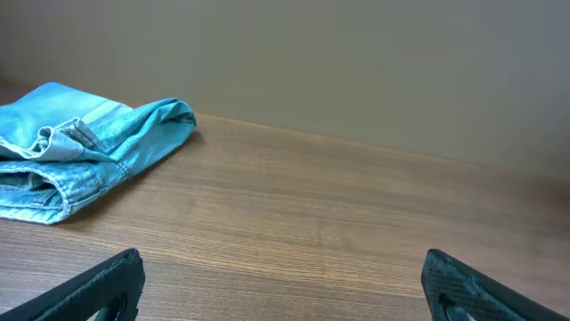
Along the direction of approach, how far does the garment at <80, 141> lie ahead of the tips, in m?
0.216 m more.
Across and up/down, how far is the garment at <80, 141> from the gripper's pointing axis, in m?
Move the gripper 0.221 m to the left and 0.045 m down.
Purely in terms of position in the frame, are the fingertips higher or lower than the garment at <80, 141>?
The fingertips are lower in the frame.
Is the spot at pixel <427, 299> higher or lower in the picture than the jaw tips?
The spot at pixel <427, 299> is lower in the picture.
